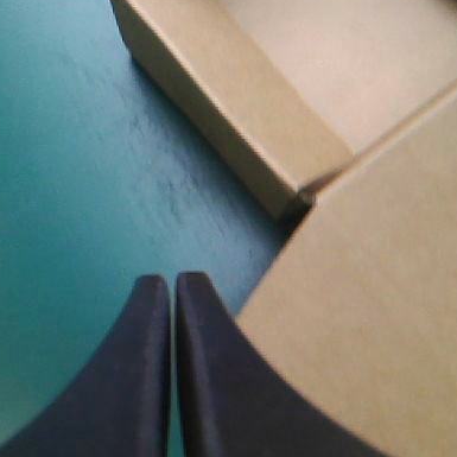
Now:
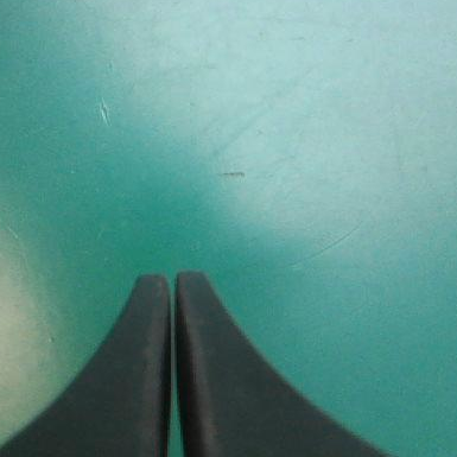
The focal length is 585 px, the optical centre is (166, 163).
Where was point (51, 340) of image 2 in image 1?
out of view
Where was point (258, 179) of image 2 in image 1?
out of view
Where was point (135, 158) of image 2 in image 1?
out of view
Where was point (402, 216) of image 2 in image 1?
out of view
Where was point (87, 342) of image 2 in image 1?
out of view
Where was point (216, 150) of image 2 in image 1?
out of view
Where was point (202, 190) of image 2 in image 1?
out of view
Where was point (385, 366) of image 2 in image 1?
out of view
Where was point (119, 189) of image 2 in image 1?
out of view
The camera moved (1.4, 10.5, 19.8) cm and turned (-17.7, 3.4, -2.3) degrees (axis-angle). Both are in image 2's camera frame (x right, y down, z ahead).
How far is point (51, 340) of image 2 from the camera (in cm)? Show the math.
Match in image 1: out of view, so can't triangulate
Depth by eye: about 21.7 cm
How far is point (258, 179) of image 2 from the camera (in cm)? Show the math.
Match in image 1: out of view, so can't triangulate
Depth by eye: about 21.4 cm
